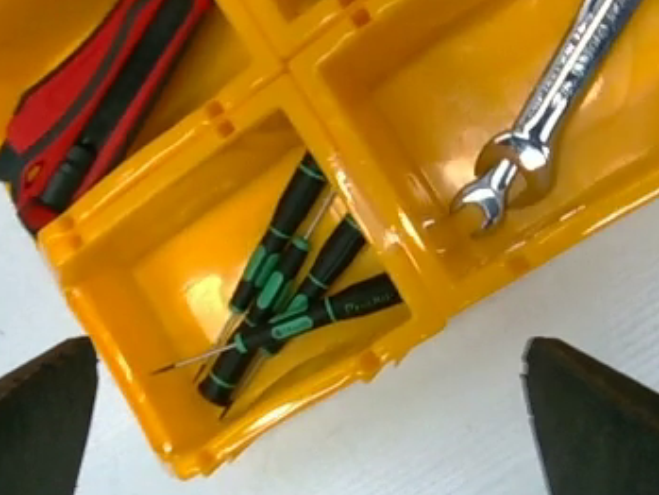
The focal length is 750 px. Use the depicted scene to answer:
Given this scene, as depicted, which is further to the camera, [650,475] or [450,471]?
[450,471]

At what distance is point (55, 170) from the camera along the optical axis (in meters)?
0.352

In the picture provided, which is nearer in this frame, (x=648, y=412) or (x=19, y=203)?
(x=648, y=412)

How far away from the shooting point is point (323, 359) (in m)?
0.331

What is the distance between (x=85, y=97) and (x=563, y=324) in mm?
249

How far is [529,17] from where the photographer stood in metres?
0.336

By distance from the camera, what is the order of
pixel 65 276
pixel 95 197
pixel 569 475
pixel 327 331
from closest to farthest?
pixel 569 475 < pixel 95 197 < pixel 65 276 < pixel 327 331

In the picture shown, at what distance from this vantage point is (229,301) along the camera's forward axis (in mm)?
384

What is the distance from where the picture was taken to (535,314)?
351 mm

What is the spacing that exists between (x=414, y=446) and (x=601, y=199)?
0.557 feet

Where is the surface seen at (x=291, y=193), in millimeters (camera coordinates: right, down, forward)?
(-19, -26, 362)

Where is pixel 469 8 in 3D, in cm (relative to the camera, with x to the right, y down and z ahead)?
(6.1, -10.5, 32.7)

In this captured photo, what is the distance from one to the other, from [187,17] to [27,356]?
227 mm

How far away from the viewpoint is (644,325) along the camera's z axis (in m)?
0.337

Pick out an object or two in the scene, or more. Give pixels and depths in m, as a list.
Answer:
- wrenches [591, 19]: 0.318 m
- screwdrivers [280, 284]: 0.371 m
- cutters [101, 85]: 0.349 m

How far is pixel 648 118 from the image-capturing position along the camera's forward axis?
0.323 m

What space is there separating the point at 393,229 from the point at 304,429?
0.150 meters

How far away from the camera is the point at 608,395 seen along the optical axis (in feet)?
0.357
